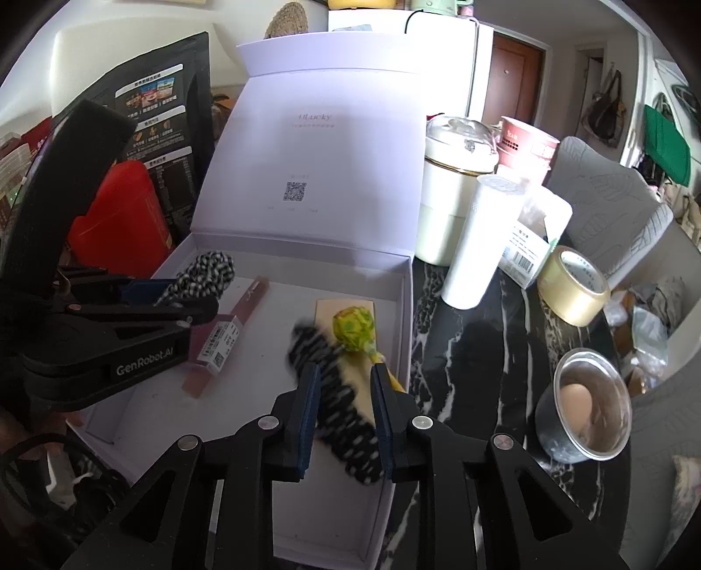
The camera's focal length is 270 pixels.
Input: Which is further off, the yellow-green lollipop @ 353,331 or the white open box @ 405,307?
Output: white open box
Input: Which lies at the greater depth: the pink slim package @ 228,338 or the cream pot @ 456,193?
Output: cream pot
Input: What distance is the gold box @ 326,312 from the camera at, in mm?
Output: 195
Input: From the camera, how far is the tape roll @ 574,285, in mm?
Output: 222
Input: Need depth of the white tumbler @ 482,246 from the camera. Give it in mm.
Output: 204
